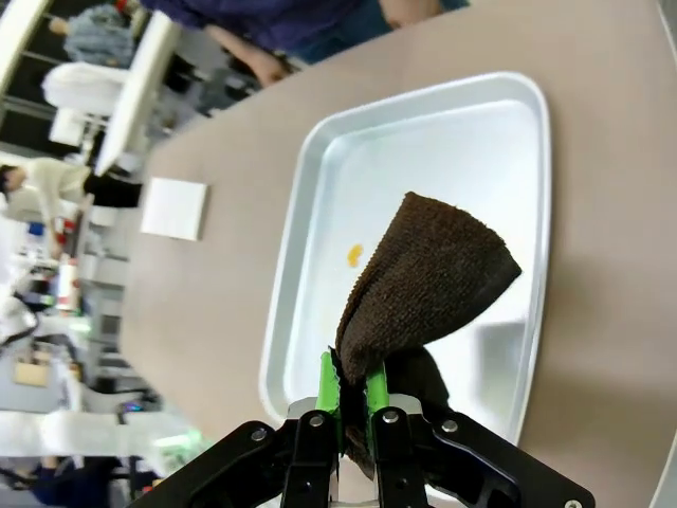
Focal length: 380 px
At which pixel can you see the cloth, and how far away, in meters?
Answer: [428, 275], 0.13 meters
